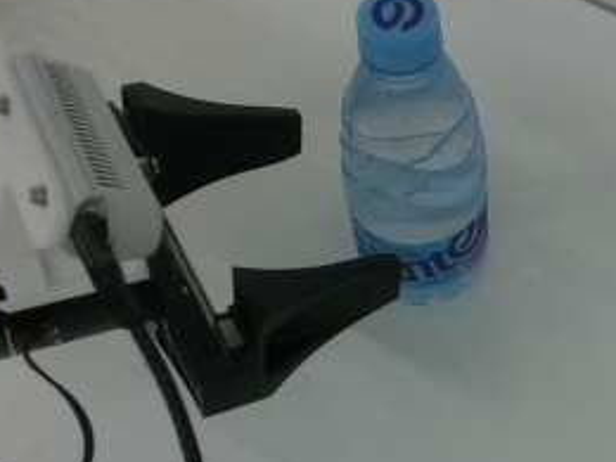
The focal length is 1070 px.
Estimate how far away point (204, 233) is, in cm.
54.4
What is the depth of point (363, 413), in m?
0.496
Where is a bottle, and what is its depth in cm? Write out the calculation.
Location: (411, 129)
Edge pixels: (342, 145), (484, 145)
Apparent size = 484 - 342 = 142 px
Real size ≈ 6.3 cm
Distance = focal length * real size / apparent size = 1070 * 6.3 / 142 = 47.5 cm
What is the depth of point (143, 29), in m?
0.611
